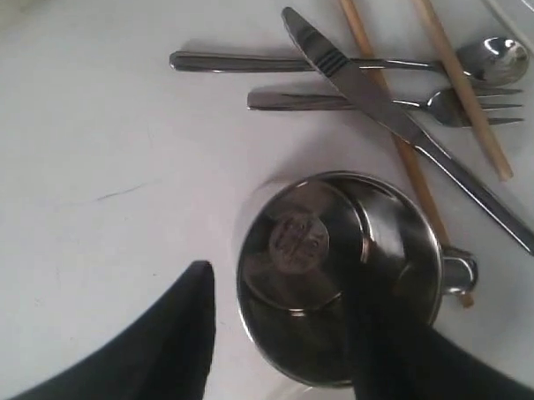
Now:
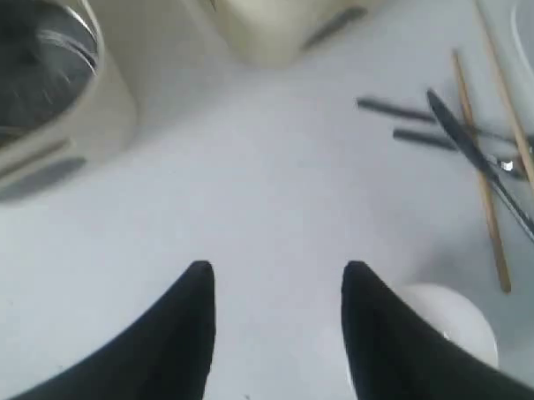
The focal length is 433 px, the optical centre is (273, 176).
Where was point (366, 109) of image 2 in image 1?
[194, 71]
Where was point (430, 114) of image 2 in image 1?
[298, 53]
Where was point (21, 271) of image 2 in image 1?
out of view
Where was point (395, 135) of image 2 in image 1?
[254, 103]
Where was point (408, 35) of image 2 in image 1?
out of view
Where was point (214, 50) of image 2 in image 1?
out of view
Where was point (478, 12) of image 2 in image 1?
out of view
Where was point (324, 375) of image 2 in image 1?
out of view
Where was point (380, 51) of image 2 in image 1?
out of view
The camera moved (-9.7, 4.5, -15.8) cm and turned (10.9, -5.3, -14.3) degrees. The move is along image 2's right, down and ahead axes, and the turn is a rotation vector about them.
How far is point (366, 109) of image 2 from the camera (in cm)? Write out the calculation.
In image 1: (194, 71)
Lens distortion: small
Without the rotation = (194, 71) rotated by (-10.9, 5.3, 14.3) degrees = (253, 145)
Shift in x = 253 - 366 = -113 px
Pixels from centre = 253 - 273 = -20 px
Depth = (focal length * move right - pixels from centre * move ahead) / shift = (433 * (-9.7) - (-20) * (-15.8)) / (-113) = (-4200.1 - 316) / (-113) = -4516.1 / (-113) = 40.0 cm
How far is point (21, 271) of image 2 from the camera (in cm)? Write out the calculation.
In image 1: out of view, so can't triangulate
Estimated depth ~ 34.7 cm
